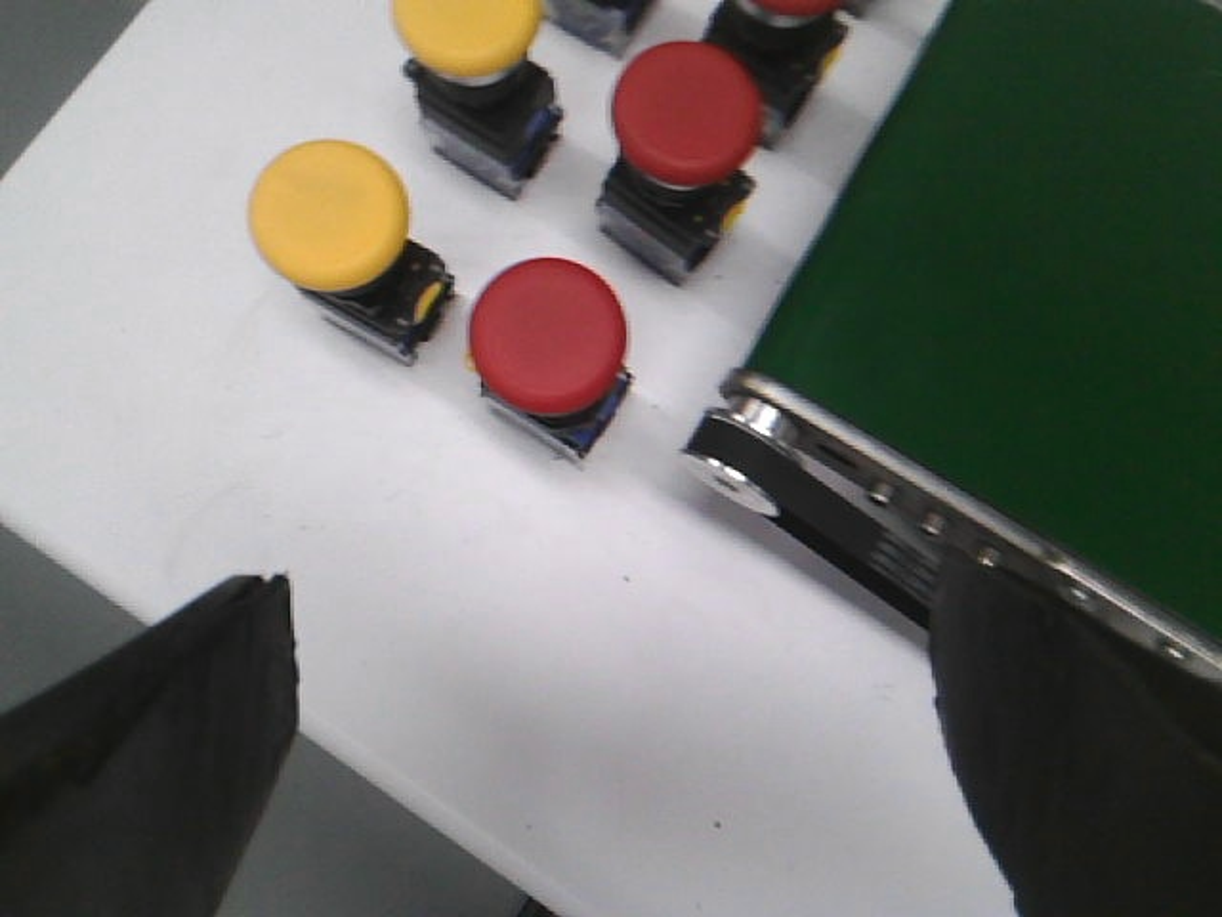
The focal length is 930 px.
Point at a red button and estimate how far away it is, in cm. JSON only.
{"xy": [548, 329], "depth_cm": 22.0}
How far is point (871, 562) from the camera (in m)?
0.228
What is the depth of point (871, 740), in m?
0.274
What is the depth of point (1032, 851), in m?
0.085
